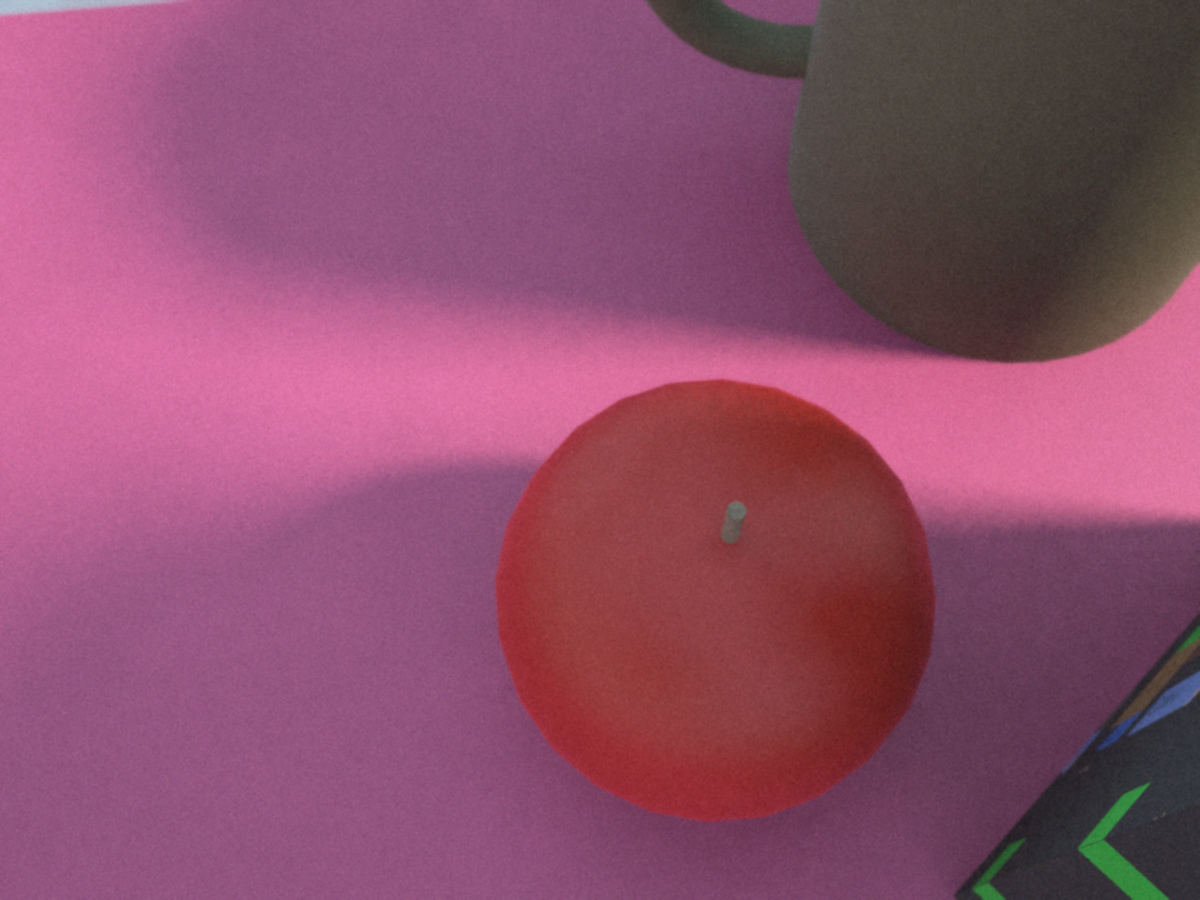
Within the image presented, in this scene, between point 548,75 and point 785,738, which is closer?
point 785,738

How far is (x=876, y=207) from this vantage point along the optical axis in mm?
257

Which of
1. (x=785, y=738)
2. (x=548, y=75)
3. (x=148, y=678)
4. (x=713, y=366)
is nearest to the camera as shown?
(x=785, y=738)

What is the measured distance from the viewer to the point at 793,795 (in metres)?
0.216

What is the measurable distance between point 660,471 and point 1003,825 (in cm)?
9.5

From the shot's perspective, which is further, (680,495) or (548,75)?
(548,75)

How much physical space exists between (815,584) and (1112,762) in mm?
52

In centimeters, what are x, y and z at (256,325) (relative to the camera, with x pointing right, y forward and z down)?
(-6.6, 28.5, -2.4)

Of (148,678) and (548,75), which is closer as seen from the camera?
(148,678)

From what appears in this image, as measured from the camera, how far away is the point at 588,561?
208 mm

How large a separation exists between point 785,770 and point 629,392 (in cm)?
9.2

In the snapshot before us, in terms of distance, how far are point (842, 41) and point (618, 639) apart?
0.346 feet

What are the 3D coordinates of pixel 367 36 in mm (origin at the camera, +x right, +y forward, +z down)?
(-48, 309, -86)

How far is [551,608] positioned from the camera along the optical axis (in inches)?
8.29

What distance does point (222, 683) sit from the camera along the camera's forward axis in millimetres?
260

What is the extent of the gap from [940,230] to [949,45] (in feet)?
0.141

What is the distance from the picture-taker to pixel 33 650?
0.859 feet

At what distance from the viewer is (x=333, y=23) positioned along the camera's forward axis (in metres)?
0.310

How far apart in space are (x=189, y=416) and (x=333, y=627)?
1.97 inches

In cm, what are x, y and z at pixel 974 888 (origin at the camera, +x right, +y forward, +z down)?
(5.8, 23.3, 6.8)

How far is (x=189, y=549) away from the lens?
0.269 metres

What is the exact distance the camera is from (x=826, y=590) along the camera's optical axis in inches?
8.02

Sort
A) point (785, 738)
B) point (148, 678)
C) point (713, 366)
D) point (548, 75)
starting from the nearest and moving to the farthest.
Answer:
1. point (785, 738)
2. point (148, 678)
3. point (713, 366)
4. point (548, 75)
